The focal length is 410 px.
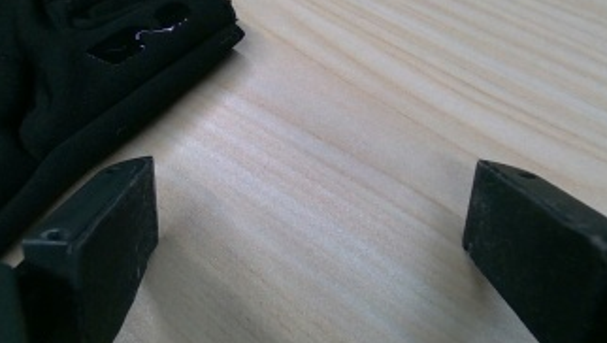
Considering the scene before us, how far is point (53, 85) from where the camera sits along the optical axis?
4.33 inches

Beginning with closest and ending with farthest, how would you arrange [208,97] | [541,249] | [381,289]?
[541,249], [381,289], [208,97]

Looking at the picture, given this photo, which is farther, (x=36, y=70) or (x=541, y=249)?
(x=36, y=70)

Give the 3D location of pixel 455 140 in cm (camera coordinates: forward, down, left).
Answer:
(12.4, -0.9, -4.4)

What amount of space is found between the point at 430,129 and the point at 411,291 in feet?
0.159

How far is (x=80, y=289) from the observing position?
59 mm

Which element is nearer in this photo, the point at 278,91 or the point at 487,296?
the point at 487,296

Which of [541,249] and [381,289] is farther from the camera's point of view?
[381,289]

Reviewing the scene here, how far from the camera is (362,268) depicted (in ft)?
0.345

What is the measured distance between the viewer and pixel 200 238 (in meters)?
0.105

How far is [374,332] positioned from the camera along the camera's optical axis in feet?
0.324

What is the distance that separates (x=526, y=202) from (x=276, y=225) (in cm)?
5.9

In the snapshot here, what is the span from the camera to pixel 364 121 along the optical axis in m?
0.125

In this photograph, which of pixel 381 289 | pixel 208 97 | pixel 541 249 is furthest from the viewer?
pixel 208 97

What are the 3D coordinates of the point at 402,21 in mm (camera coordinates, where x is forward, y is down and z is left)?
(144, -53, -34)

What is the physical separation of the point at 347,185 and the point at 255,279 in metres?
0.036

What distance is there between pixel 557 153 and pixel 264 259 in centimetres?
8.8

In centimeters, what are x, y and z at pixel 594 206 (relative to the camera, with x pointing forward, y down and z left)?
(11.5, 0.9, -7.7)

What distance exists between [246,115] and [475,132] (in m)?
0.068

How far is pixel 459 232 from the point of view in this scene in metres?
0.111

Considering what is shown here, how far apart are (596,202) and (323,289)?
7.8 cm

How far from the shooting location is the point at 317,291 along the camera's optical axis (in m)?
0.102

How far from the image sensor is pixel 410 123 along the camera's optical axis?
0.411ft
